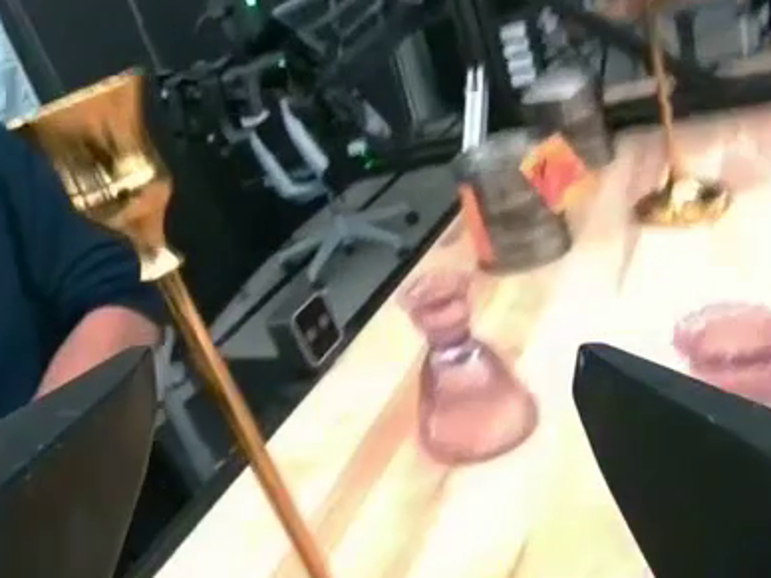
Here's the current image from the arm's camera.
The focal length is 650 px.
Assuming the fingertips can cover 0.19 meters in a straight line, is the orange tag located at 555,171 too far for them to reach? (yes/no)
yes
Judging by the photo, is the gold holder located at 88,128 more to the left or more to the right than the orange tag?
left
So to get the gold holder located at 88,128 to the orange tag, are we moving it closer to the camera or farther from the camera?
farther
